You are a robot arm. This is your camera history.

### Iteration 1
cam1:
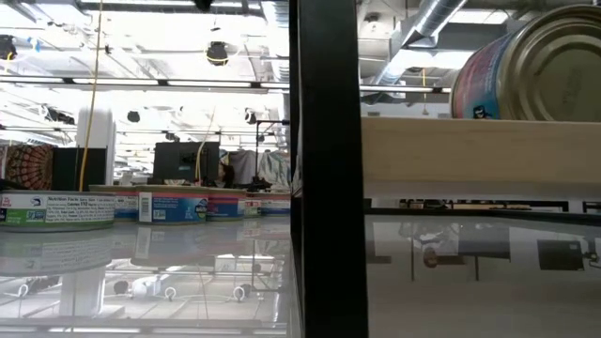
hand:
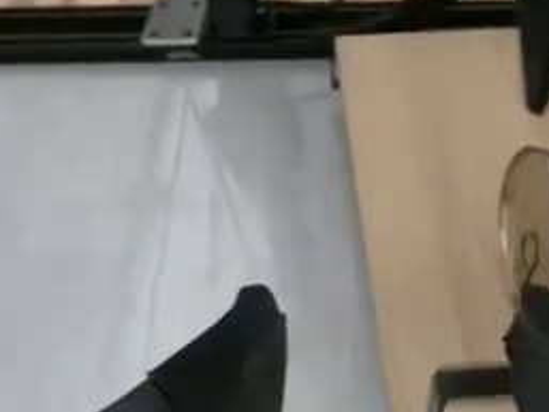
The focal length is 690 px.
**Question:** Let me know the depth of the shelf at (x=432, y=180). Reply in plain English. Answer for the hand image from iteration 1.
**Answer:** The shelf at (x=432, y=180) sits about 44.5 cm away.

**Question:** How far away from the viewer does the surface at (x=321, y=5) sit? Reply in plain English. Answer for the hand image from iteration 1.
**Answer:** 65.7 cm, roughly.


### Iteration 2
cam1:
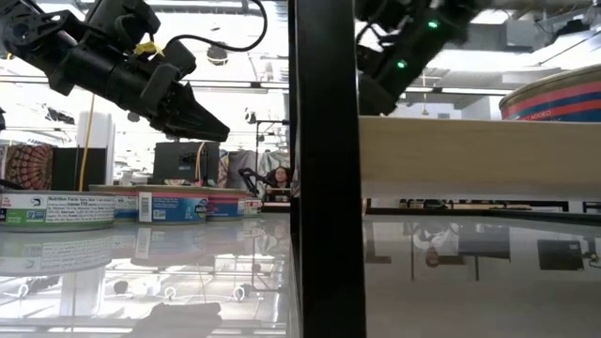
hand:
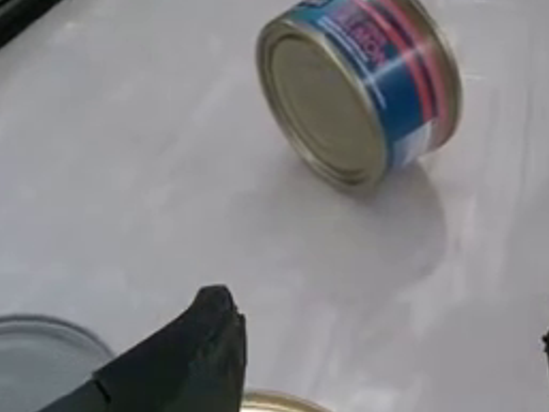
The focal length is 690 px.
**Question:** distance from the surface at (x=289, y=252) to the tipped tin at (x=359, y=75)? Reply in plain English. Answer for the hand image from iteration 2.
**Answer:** It's about 8.1 cm.

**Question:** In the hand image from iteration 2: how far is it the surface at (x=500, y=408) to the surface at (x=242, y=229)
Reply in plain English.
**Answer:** It comes to 13.0 cm.


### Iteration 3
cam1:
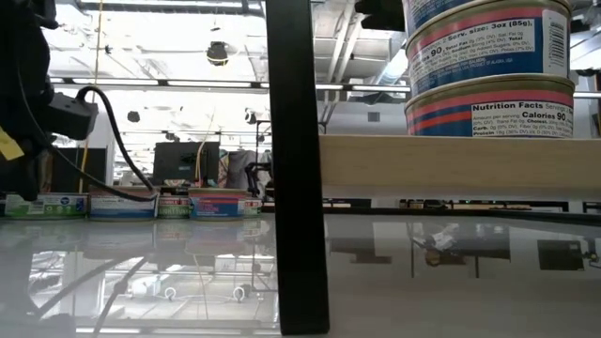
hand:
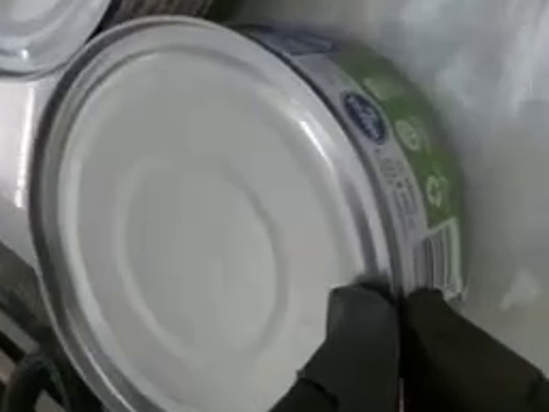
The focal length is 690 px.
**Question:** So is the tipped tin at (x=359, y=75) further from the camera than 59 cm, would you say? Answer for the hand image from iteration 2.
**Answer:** No

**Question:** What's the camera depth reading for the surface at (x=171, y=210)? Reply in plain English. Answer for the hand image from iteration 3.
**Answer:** Roughly 13.8 cm.

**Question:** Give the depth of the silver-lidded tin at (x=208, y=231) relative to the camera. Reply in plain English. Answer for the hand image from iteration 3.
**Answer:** It's roughly 13.3 cm from the lens.

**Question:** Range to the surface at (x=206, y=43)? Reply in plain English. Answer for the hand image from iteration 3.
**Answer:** 12.2 cm or so.

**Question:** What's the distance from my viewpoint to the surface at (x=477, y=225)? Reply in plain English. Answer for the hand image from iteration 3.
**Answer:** Looks like 12.4 cm.

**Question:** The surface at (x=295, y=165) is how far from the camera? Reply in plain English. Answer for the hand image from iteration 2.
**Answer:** Roughly 32.8 cm.

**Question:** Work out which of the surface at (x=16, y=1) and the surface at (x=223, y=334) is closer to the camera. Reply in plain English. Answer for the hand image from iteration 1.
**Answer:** The surface at (x=223, y=334).

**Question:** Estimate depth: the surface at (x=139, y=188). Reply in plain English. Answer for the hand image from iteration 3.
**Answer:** 14.2 cm or so.

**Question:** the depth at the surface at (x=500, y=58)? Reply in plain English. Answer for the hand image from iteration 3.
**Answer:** 11.5 cm, roughly.

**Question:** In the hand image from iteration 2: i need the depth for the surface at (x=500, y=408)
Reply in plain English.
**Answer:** Roughly 22.6 cm.

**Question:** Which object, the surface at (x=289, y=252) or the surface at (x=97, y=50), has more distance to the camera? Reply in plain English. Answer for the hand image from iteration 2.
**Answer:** It would be the surface at (x=97, y=50).

